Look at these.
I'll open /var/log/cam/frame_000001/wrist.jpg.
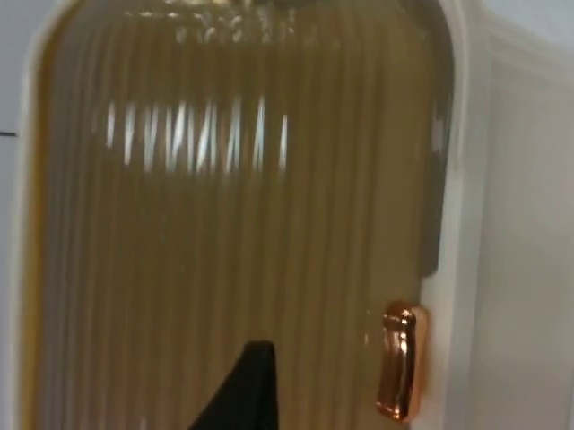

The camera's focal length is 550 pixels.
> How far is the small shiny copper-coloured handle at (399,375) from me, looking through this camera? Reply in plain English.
The small shiny copper-coloured handle at (399,375) sits about 0.223 m away.
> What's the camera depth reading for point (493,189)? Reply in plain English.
The camera is 0.284 m from point (493,189).
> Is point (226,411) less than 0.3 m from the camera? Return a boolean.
True
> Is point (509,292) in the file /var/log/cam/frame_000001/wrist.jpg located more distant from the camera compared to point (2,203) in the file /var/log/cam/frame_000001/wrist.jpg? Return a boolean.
False
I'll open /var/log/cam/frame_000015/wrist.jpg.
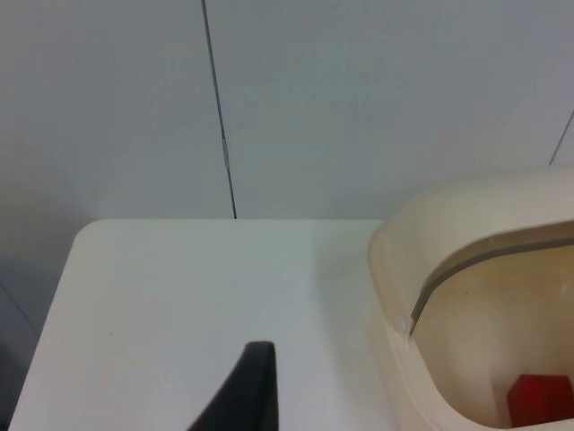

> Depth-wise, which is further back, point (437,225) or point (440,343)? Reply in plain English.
Point (440,343), I'd say.
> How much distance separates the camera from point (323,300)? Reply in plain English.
I'd say 0.674 m.
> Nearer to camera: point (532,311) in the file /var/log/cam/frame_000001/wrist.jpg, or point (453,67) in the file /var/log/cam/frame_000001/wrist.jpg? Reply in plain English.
point (453,67) in the file /var/log/cam/frame_000001/wrist.jpg
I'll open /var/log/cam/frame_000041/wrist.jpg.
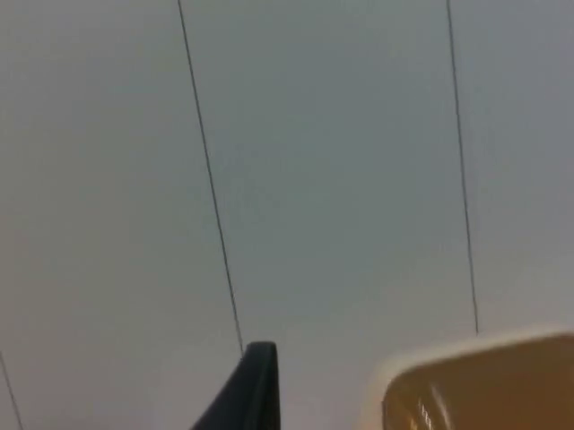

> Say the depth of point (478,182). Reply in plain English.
Point (478,182) sits about 0.823 m away.
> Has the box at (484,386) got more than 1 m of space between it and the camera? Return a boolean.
False
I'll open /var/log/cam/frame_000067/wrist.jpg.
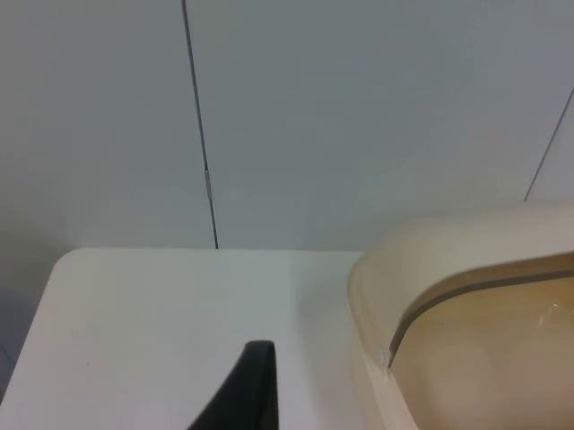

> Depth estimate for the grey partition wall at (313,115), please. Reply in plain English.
Roughly 0.604 m.
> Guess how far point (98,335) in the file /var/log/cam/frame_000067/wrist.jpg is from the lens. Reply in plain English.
Depth: 0.664 m.
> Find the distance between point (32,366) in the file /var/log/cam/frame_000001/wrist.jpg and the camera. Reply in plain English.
The camera is 0.264 m from point (32,366) in the file /var/log/cam/frame_000001/wrist.jpg.
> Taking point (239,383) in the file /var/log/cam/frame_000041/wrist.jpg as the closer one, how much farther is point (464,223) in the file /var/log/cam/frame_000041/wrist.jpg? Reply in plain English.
Point (464,223) in the file /var/log/cam/frame_000041/wrist.jpg sits 0.710 m further back.
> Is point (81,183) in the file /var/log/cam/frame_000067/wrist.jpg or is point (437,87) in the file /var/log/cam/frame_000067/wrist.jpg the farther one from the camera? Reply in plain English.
Point (81,183) in the file /var/log/cam/frame_000067/wrist.jpg.
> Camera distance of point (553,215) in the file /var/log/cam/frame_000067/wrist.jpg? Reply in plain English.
It's 0.490 m away.
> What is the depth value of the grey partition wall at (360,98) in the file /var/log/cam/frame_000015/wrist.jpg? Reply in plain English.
Depth: 0.609 m.
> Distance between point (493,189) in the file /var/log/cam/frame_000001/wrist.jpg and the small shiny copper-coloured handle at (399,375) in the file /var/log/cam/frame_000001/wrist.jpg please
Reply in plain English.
I'd say 0.117 m.
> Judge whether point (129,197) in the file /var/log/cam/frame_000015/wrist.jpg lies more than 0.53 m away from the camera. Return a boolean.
True
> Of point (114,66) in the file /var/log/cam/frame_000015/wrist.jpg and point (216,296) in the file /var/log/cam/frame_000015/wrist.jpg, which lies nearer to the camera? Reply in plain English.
Looks like point (114,66) in the file /var/log/cam/frame_000015/wrist.jpg.
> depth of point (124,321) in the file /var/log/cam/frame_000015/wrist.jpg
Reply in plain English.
Close to 0.656 m.
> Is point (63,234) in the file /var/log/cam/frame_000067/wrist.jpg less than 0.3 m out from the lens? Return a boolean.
False
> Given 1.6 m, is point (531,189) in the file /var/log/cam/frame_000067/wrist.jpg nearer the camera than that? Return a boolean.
True
